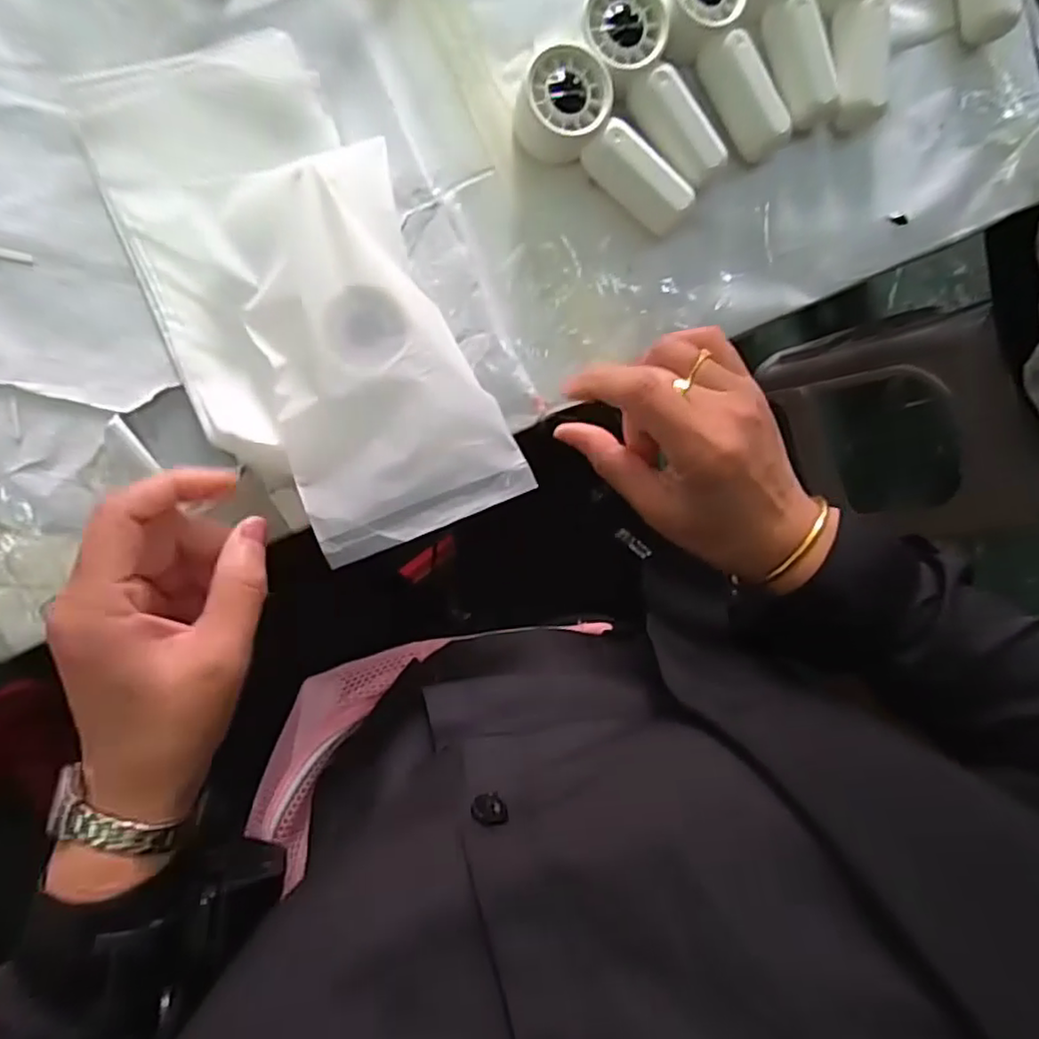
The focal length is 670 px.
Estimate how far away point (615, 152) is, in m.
0.345
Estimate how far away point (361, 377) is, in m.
0.318
